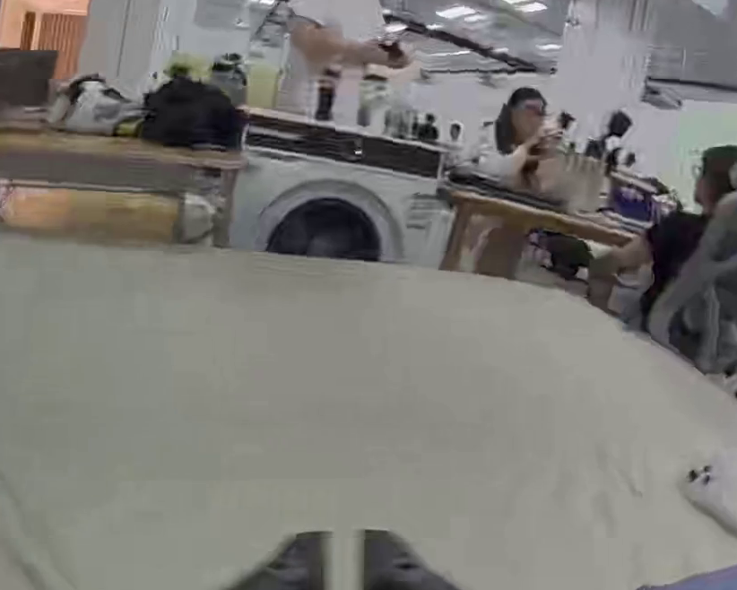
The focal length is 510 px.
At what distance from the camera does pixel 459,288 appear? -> The estimated depth of pixel 459,288 from the camera is 1.171 m.
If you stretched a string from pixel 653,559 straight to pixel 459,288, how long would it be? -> Straight-line distance, pixel 653,559 to pixel 459,288: 0.809 m.
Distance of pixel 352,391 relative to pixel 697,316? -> Pixel 697,316 and pixel 352,391 sit about 1.244 m from each other.
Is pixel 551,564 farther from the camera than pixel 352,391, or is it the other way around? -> Depth comparison of pixel 551,564 and pixel 352,391: the farther is pixel 352,391.
